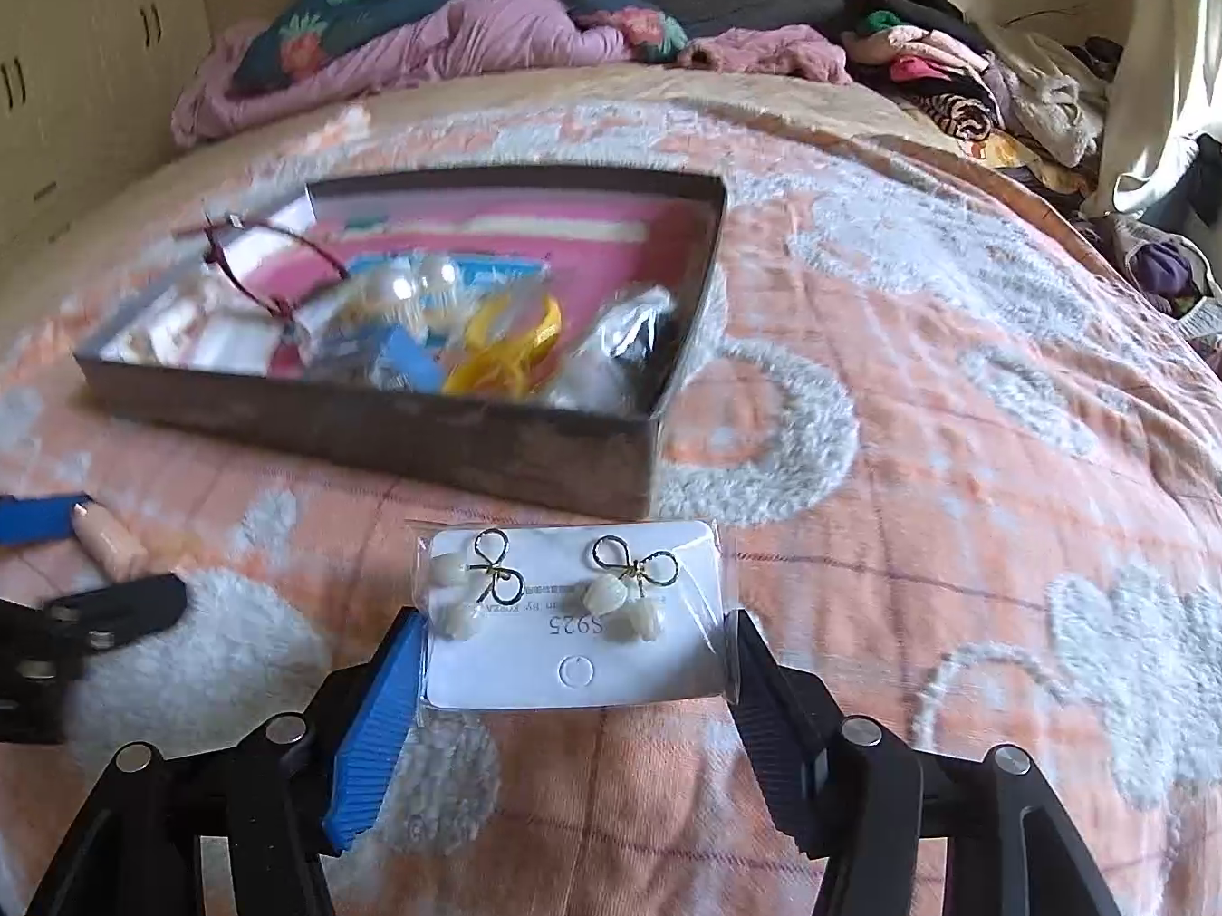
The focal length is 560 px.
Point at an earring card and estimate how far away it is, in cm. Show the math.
Pixel: (540, 652)
Edge pixels: (479, 619), (723, 610)
Size in the image = sqrt((723 - 479)^2 + (619 - 610)^2) = 244 px
Real size: about 5.1 cm
Depth = focal length * real size / size in the image = 560 * 5.1 / 244 = 11.7 cm
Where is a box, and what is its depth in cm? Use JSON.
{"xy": [570, 460], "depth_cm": 14.8}
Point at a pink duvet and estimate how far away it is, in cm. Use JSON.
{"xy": [520, 31], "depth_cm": 105.6}
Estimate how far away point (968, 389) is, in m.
0.185
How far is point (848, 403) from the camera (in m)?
0.179
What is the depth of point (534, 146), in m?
0.472
